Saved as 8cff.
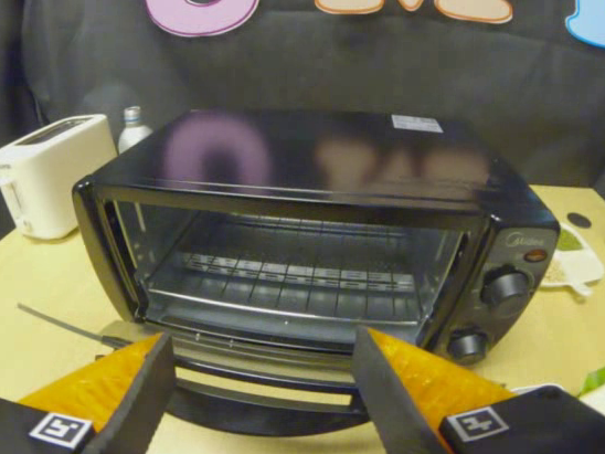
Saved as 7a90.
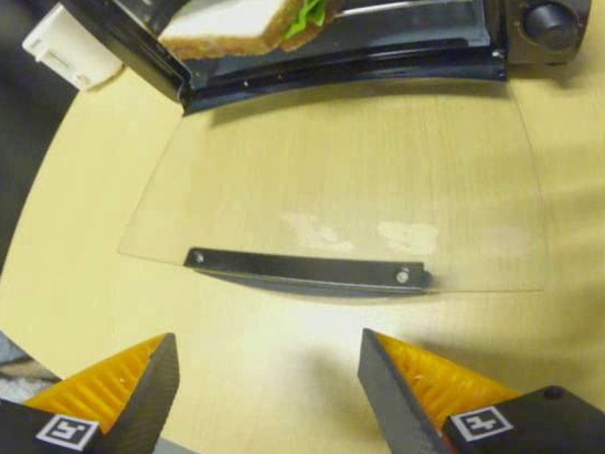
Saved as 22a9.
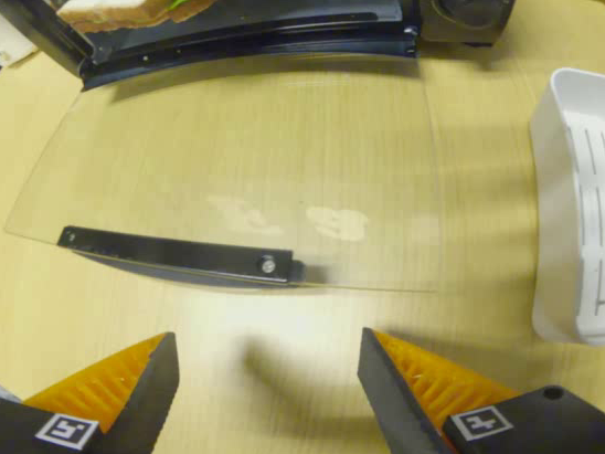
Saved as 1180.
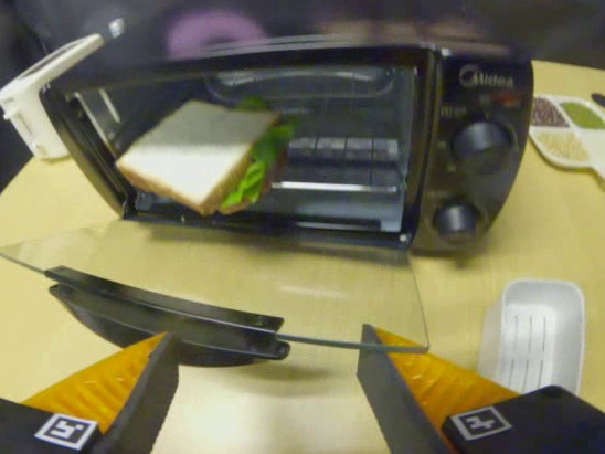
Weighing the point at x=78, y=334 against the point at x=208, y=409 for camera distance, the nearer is the point at x=208, y=409.
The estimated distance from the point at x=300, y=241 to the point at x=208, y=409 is 18 centimeters.
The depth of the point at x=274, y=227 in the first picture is 44 centimeters.
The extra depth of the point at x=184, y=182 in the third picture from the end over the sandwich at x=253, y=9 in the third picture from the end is 13 centimeters.
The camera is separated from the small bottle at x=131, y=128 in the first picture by 46 centimeters.
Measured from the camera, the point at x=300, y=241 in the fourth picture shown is 30 centimeters away.
